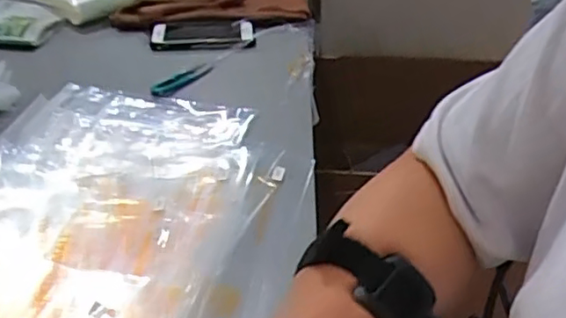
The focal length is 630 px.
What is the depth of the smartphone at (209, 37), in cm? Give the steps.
Edge pixels: (149, 38), (254, 34)
Actual size parallel to the image plane ≈ 14.4 cm
Apparent size = √((254 − 149)² + (38 − 34)²) = 105 px
Distance from the camera = focal length × actual size ÷ apparent size = 630 × 14.4 ÷ 105 = 86.4 cm
